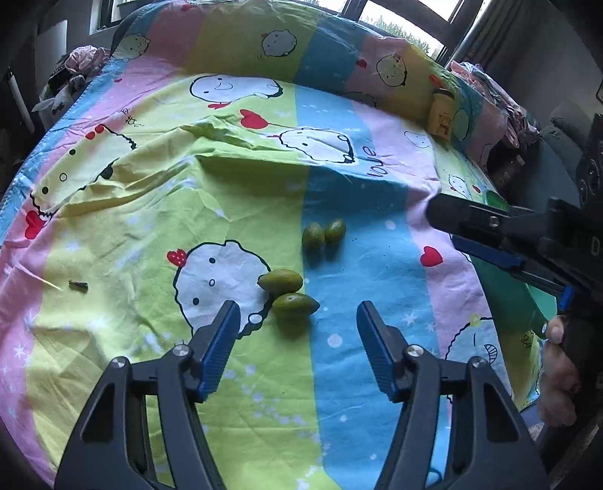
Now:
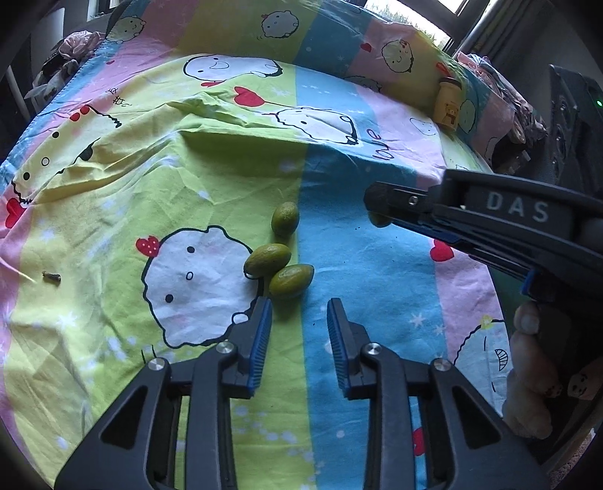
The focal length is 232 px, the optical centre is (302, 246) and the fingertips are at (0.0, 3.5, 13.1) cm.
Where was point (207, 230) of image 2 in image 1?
[225, 244]
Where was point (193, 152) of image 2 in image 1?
[208, 174]
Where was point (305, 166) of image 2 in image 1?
[307, 186]
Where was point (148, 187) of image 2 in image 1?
[173, 207]
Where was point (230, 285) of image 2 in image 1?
[246, 290]
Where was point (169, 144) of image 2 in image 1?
[187, 168]
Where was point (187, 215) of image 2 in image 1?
[208, 231]
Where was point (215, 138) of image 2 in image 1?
[228, 162]
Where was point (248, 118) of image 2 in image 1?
[255, 141]
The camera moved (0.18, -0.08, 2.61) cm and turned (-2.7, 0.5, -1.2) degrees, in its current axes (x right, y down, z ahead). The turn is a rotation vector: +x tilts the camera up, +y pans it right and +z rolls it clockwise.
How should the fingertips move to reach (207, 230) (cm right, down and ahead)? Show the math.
Same point in image 1: (225, 244)
Lens distortion: too large to triangulate
Depth ≈ 13.6 cm
Right of the camera ≈ -5.9 cm
Down from the camera ≈ -1.0 cm
Offset = (right, down, depth) - fingertips = (-5.9, -1.0, 13.6) - (0.0, 3.5, 13.1) = (-5.9, -4.5, 0.5) cm
Between the fingers? no
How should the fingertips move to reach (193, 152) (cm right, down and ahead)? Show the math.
Same point in image 1: (208, 174)
Lens distortion: too large to triangulate
Depth ≈ 14.5 cm
Right of the camera ≈ -8.0 cm
Down from the camera ≈ -6.9 cm
Offset = (right, down, depth) - fingertips = (-8.0, -6.9, 14.5) - (0.0, 3.5, 13.1) = (-8.0, -10.4, 1.4) cm
Between the fingers? no
